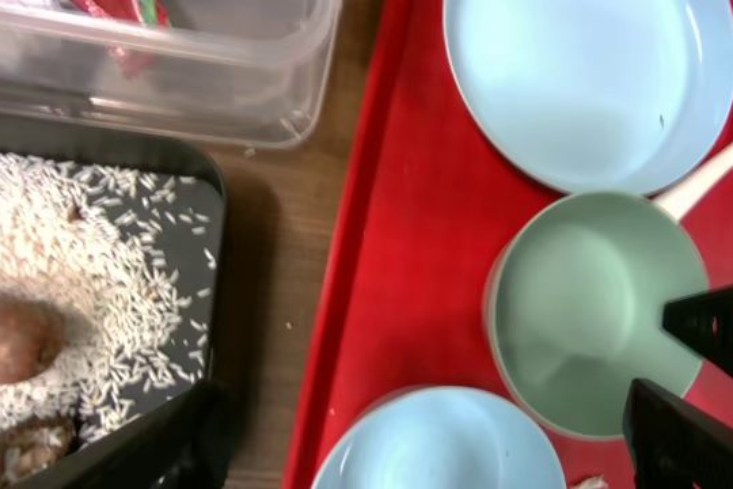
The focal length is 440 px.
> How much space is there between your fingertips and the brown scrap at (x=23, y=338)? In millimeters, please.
About 176 mm.
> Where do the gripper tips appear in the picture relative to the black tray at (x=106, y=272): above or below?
Below.
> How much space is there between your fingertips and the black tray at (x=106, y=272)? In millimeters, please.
About 188 mm.
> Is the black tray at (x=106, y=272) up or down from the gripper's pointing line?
Down.
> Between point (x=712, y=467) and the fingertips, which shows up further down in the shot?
Point (x=712, y=467).
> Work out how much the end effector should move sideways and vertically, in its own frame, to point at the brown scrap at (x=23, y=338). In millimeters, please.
Left: 159 mm, down: 36 mm.
